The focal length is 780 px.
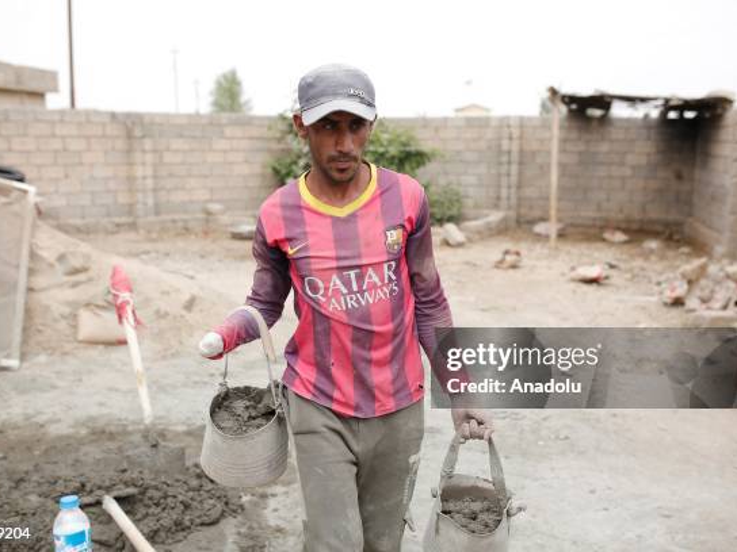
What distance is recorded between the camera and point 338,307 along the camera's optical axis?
205 centimetres

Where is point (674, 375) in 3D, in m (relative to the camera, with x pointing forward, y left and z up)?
(5.69, -2.22, -0.72)

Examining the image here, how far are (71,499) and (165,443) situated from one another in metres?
1.82

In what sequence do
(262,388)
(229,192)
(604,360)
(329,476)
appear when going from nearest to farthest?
1. (329,476)
2. (262,388)
3. (604,360)
4. (229,192)

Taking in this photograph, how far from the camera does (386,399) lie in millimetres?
2093

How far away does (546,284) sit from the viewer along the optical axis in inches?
369

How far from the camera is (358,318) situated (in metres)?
2.05

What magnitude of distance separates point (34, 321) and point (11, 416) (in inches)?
61.2

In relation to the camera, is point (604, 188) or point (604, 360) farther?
point (604, 188)

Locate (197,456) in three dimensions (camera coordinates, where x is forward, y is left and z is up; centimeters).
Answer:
(407, 90, -95)

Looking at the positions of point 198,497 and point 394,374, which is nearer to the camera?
point 394,374

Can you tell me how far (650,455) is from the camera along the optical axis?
427cm

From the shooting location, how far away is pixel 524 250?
39.5 ft

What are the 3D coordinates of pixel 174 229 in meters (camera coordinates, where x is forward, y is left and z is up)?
(13.11, 3.28, 0.79)

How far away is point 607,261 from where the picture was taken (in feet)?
36.0

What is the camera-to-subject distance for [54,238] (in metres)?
6.88

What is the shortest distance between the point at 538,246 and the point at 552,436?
8243 millimetres

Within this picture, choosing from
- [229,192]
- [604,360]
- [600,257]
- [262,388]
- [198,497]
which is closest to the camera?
[262,388]

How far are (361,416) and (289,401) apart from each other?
218 mm

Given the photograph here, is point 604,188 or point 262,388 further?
point 604,188

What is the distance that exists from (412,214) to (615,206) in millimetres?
12001

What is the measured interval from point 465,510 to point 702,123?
11.5 m

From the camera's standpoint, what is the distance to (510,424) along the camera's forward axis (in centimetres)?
469
